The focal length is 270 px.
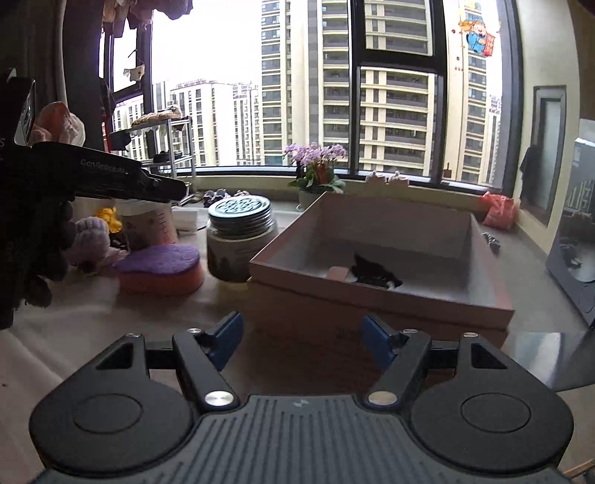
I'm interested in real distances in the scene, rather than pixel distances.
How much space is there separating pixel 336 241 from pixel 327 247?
0.021 m

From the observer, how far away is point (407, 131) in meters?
1.927

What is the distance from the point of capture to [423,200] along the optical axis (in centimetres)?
200.5

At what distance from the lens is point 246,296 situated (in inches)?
10.64

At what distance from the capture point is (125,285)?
267 mm

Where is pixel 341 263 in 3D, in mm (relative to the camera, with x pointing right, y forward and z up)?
(47, 325, -16)

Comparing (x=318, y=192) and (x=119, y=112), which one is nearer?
(x=318, y=192)

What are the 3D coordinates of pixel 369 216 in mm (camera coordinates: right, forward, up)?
(87, 348, 44)

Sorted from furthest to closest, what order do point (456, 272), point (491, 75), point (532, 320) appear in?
point (491, 75), point (532, 320), point (456, 272)

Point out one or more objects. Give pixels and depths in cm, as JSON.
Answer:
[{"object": "purple-topped sponge", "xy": [160, 268], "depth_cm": 26.1}, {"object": "white-lidded jar", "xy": [148, 223], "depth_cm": 30.1}, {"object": "pink box", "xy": [376, 293], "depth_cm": 16.5}, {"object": "green-lidded jar", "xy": [240, 238], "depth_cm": 25.2}, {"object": "potted orchid", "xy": [316, 168], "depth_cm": 182.6}]

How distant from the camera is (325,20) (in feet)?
5.324

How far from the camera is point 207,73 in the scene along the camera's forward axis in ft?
6.656

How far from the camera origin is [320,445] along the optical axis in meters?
0.042

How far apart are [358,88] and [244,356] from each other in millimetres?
2158

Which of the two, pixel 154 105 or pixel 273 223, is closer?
pixel 273 223

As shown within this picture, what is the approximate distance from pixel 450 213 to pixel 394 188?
1852mm

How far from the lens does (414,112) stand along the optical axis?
1834mm

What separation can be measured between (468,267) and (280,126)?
86.58 inches
